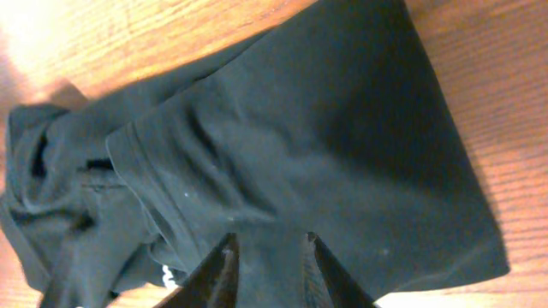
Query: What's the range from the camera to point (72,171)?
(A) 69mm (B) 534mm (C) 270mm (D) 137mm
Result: (C) 270mm
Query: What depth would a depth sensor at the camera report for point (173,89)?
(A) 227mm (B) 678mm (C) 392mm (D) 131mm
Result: (A) 227mm
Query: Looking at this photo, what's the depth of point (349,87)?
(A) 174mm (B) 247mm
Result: (A) 174mm
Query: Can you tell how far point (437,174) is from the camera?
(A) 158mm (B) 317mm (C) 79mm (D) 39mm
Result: (A) 158mm
